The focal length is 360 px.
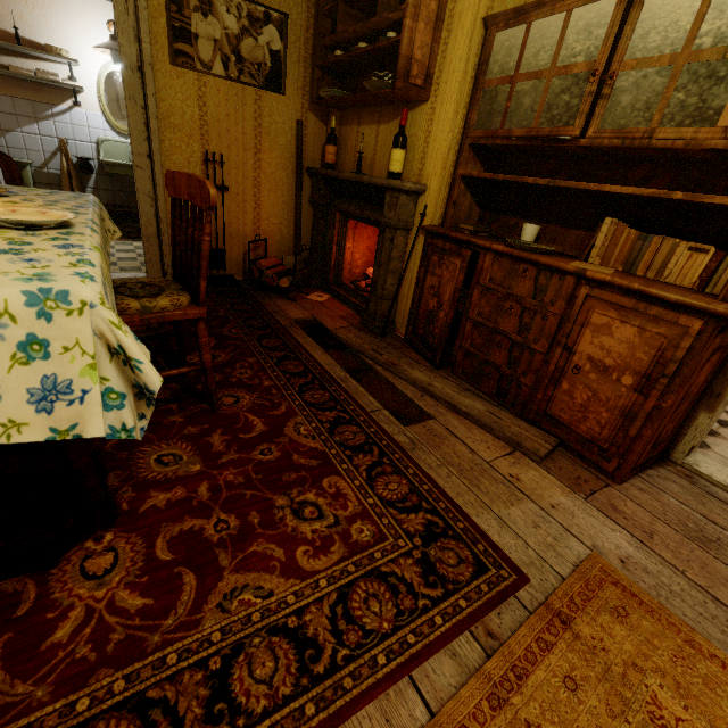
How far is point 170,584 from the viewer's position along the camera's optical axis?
3.70 feet

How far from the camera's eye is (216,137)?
3363 millimetres

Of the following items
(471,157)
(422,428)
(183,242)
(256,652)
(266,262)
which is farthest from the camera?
(266,262)

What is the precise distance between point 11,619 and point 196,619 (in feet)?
1.57

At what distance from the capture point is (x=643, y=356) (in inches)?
67.4

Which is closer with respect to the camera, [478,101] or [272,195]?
[478,101]

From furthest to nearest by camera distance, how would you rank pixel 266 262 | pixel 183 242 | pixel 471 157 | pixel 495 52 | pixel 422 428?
pixel 266 262 → pixel 471 157 → pixel 495 52 → pixel 422 428 → pixel 183 242

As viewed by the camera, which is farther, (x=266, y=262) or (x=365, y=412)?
(x=266, y=262)

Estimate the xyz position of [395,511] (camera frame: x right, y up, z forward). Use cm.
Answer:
(13, -61, 150)

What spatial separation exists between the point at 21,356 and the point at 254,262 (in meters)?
3.15

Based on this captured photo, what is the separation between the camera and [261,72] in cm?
331

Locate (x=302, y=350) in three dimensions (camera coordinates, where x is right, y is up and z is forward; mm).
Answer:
(-459, 97, 2697)

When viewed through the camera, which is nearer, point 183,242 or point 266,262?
point 183,242

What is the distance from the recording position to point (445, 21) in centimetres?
243

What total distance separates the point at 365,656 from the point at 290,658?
21cm

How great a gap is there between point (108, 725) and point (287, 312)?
2879 mm

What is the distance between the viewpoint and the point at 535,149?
2.34 metres

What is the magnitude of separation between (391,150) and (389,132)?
14.3 inches

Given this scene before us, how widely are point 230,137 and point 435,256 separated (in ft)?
7.67

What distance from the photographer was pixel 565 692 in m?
1.02

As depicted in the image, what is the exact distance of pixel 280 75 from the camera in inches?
134

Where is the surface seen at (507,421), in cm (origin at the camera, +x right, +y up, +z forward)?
(86, -34, 218)

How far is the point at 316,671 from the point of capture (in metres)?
0.98
